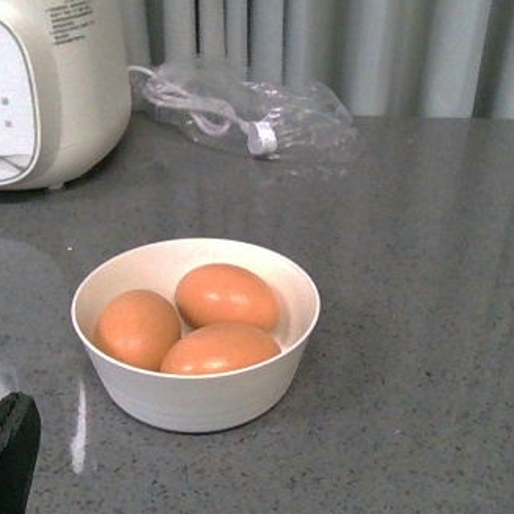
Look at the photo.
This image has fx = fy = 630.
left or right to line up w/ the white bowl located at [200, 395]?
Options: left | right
left

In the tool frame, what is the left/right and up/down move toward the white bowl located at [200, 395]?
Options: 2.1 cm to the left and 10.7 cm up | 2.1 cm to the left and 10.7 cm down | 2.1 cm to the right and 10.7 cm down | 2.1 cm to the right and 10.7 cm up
2.1 cm to the left and 10.7 cm down

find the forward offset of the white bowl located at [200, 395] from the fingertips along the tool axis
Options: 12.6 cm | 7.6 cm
12.6 cm

